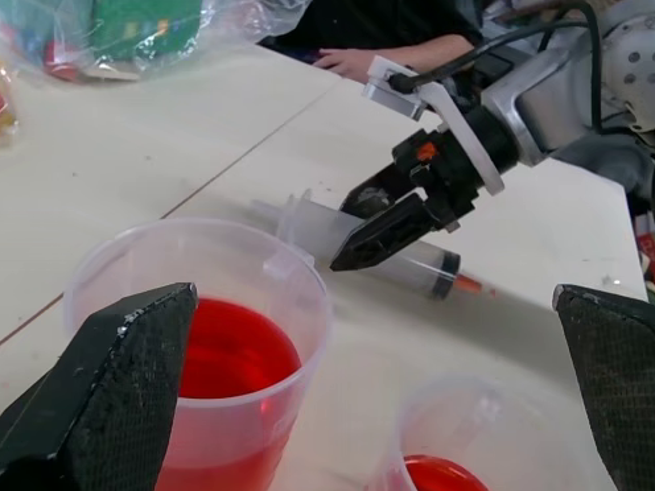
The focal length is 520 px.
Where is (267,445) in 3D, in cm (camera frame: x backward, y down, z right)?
(-18.9, 7.4, -2.2)

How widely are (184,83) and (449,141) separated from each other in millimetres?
345

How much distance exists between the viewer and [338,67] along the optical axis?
100.2 centimetres

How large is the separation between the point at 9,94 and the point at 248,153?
0.193 m

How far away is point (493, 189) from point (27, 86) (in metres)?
0.414

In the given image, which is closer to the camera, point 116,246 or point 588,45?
point 116,246

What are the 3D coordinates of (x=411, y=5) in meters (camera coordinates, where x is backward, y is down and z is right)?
(-1.021, -0.465, 0.163)

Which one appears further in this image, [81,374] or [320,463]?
[320,463]

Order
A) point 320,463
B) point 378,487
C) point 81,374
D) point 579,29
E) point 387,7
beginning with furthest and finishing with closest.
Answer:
point 387,7, point 579,29, point 320,463, point 378,487, point 81,374

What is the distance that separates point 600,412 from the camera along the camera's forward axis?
0.277ft

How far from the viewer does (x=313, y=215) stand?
35.0 centimetres

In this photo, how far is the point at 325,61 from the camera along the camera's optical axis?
0.984 m

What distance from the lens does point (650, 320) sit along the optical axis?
0.247ft

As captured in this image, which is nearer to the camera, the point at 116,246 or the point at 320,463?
the point at 116,246

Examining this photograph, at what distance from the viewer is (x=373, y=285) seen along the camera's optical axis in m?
0.353

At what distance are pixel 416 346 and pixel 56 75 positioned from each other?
418 millimetres

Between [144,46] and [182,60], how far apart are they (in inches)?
2.41

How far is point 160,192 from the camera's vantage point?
393 millimetres

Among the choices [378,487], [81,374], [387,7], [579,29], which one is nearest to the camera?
[81,374]

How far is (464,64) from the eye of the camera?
32.3 centimetres

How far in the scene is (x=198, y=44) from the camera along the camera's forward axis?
60.3cm

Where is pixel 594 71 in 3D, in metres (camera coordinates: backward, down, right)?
(-0.286, -0.095, 0.146)

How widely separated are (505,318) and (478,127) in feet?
0.462
